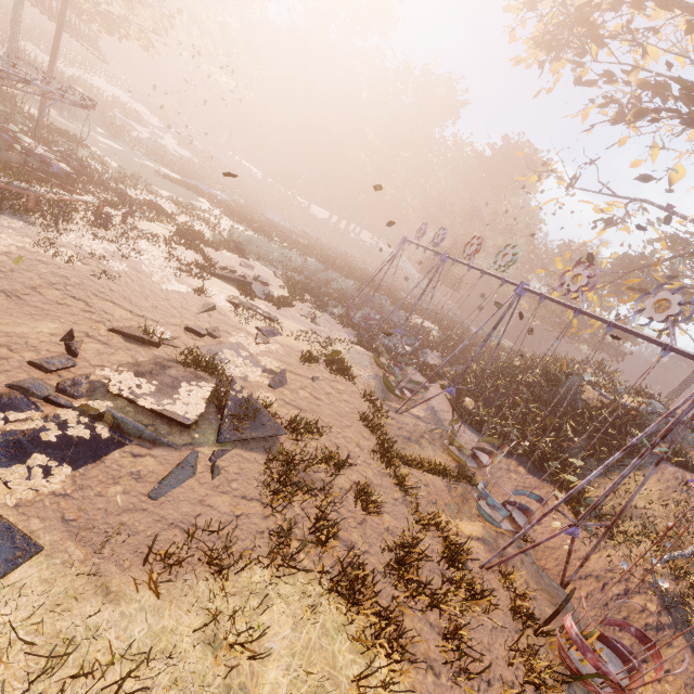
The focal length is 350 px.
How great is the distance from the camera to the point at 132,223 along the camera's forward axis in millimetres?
16219

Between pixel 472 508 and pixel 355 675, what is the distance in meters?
6.71

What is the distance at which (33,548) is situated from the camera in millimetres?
4113

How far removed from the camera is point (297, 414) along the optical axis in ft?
29.2

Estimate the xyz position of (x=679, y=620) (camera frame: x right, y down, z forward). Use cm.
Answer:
(857, 706, 895)

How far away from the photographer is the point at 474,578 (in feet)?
24.3

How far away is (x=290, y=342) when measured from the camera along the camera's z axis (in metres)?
14.0

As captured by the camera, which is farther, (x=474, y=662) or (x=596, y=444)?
(x=596, y=444)

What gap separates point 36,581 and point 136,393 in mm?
3579

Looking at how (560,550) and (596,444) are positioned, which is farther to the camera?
(596,444)

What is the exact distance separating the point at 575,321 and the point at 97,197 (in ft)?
109

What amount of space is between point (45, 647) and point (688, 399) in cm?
1032

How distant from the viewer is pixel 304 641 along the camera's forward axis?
4719 millimetres

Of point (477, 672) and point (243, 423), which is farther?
point (243, 423)

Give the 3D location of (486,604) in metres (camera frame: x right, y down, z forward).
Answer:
(2.72, 5.02, 6.76)

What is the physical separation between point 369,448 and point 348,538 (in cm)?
340

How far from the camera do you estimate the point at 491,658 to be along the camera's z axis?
5.90 m

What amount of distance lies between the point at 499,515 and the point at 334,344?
934 centimetres

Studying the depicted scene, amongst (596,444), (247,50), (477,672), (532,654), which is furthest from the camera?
(247,50)

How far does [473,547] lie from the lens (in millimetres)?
8148

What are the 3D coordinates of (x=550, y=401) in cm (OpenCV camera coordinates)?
(951, 256, 1623)

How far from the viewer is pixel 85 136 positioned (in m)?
28.5

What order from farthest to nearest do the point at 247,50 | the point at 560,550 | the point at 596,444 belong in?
1. the point at 247,50
2. the point at 596,444
3. the point at 560,550
